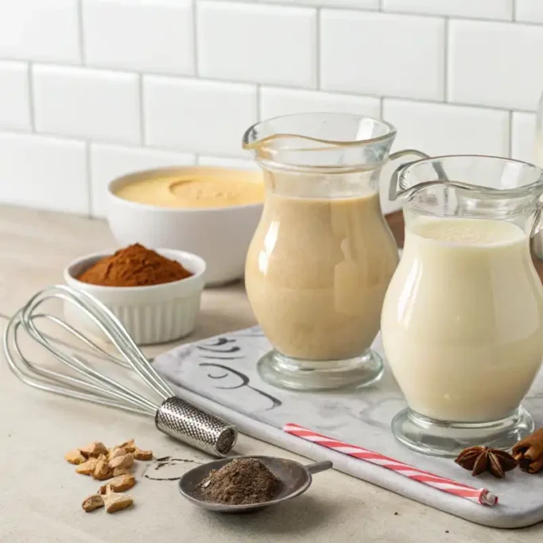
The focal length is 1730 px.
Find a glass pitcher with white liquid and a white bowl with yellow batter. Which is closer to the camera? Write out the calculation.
Glass pitcher with white liquid: pixel (476, 300), depth ~ 93.7 cm
White bowl with yellow batter: pixel (191, 213), depth ~ 128.0 cm
Depths: 93.7 < 128.0
Closer: glass pitcher with white liquid
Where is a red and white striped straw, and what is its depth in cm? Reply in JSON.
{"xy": [395, 467], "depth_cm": 94.4}
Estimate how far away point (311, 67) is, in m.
1.44
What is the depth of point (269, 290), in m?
1.04
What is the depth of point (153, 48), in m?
1.51
